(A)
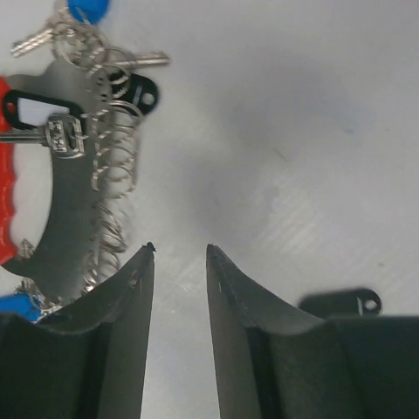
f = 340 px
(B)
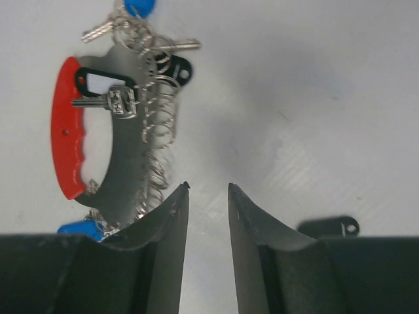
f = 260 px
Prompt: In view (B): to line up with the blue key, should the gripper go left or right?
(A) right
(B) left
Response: B

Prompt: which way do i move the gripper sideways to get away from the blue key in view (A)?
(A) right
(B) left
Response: A

